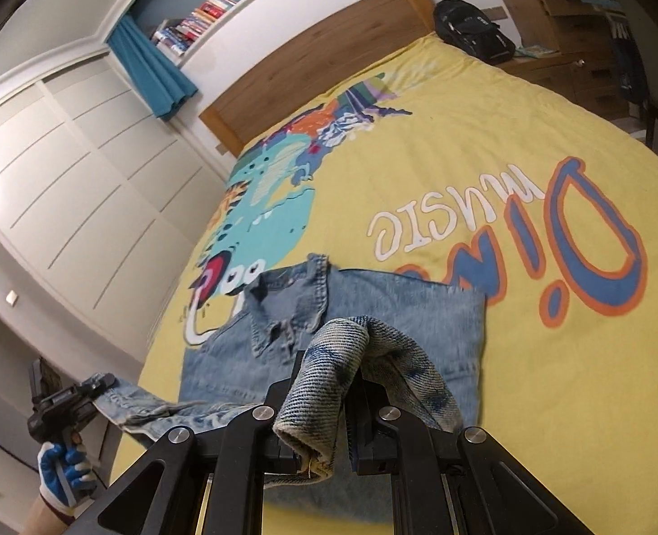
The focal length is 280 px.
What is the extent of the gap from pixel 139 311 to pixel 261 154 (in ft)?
3.268

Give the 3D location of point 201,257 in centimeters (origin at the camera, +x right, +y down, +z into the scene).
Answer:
(-46.7, -4.3, 94.5)

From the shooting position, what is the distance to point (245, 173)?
1320 millimetres

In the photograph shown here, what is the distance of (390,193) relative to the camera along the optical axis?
48.0 cm

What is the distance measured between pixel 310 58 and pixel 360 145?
0.982 metres

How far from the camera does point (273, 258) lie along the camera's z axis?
1.874 feet

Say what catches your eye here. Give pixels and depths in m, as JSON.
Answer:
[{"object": "collar", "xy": [290, 293], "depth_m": 0.435}]

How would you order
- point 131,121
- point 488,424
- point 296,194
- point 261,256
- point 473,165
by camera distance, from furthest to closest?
point 131,121 > point 296,194 > point 261,256 > point 473,165 > point 488,424

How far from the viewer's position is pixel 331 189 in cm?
63.3

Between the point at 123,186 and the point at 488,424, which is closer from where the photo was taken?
the point at 488,424

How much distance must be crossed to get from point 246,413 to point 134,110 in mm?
2115

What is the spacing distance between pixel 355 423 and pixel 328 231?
45.2 centimetres

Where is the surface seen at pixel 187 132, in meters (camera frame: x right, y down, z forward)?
(-1.029, -1.004, 1.676)

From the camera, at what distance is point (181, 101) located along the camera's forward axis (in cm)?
142.9

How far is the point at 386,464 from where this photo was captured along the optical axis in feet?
0.198

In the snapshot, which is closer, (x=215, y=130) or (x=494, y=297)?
(x=494, y=297)

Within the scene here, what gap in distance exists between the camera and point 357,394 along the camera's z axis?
0.087 m

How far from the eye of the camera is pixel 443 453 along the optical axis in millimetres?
58
